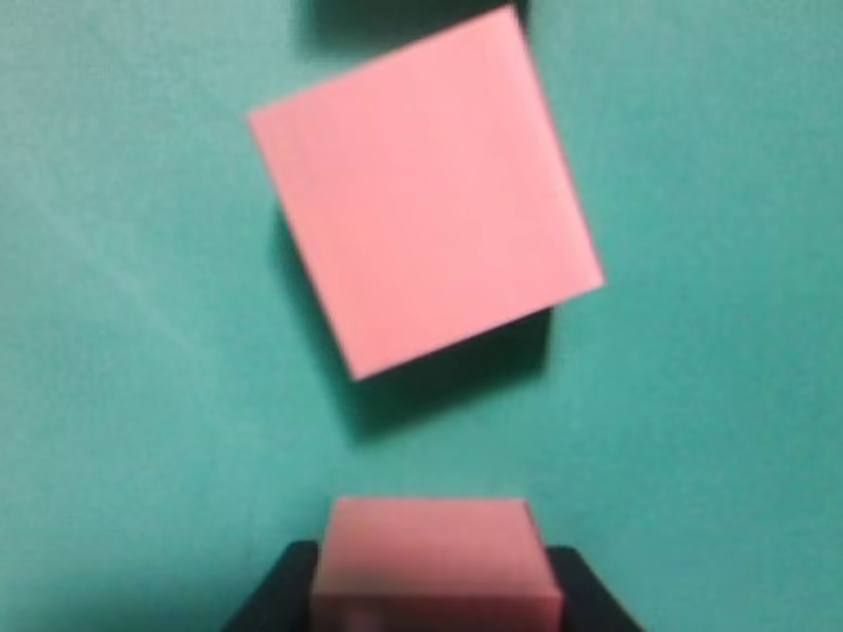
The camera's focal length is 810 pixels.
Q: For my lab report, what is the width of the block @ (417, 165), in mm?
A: 29 millimeters.
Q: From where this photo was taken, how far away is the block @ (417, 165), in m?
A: 0.085 meters.
